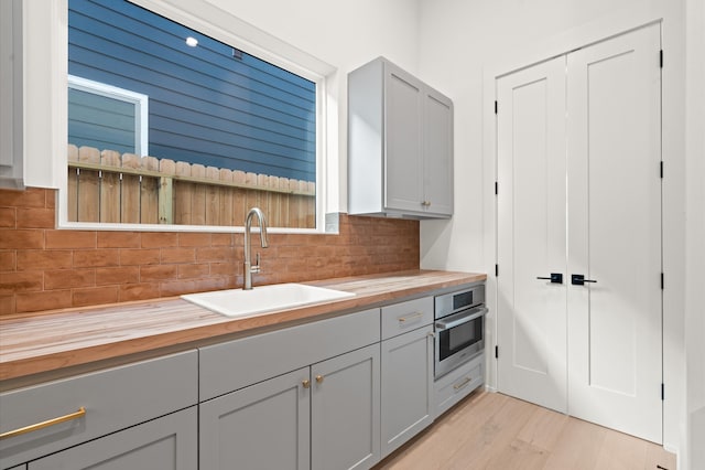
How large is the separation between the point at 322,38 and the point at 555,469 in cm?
292

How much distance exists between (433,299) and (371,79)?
152 cm

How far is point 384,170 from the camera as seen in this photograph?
2.25 metres

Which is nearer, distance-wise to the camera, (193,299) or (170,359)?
(170,359)

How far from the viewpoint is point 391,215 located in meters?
2.56

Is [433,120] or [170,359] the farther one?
[433,120]

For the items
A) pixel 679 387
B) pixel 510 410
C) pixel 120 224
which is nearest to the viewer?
pixel 120 224

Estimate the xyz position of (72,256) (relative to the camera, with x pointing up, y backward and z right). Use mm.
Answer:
(-86, -1336, -1124)

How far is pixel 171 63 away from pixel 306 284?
4.70 feet

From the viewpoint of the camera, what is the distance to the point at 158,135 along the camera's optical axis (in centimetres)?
171

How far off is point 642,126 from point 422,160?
1.33 metres

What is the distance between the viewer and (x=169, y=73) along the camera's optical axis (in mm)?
1769

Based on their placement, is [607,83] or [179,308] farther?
[607,83]

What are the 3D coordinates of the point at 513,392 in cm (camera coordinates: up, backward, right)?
(-118, -251, 122)

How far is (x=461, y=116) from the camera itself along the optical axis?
283 centimetres

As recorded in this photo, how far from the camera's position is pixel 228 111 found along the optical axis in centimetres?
200

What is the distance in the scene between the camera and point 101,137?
1.53m

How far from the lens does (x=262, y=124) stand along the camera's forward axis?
2.17m

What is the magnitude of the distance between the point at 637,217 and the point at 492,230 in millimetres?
876

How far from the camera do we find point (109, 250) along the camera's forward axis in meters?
1.43

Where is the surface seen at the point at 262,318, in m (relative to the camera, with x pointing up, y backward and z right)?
(-0.30, -1.20, -0.32)

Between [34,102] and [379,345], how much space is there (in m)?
1.78

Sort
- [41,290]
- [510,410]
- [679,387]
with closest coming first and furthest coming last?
[41,290] < [679,387] < [510,410]
